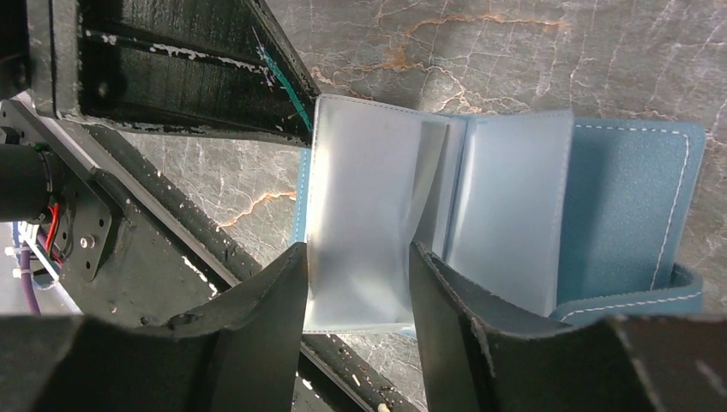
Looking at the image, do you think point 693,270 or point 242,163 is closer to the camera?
point 693,270

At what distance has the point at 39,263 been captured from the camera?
341 mm

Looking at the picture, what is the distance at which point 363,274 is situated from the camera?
146 mm

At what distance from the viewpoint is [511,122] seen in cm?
14.0

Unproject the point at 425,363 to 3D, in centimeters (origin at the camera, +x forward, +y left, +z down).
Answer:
(11.3, -2.0, 4.8)

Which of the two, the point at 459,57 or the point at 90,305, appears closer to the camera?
the point at 459,57

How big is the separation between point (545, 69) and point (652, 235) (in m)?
0.072

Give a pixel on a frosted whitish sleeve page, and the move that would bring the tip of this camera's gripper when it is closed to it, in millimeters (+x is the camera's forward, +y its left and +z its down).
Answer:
(364, 189), offset (-8, -2, -24)

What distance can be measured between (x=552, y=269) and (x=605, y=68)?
3.03 inches

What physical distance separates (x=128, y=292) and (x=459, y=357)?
0.917ft

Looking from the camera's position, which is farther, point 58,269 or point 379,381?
point 58,269

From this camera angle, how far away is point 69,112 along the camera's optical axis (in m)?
0.093

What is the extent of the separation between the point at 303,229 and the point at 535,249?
0.382 ft

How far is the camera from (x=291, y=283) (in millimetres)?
110

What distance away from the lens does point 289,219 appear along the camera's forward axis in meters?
0.206

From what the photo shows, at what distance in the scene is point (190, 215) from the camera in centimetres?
25.8

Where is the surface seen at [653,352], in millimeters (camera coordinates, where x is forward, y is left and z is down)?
(32, -25, 13)

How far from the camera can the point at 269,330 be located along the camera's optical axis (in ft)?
0.280
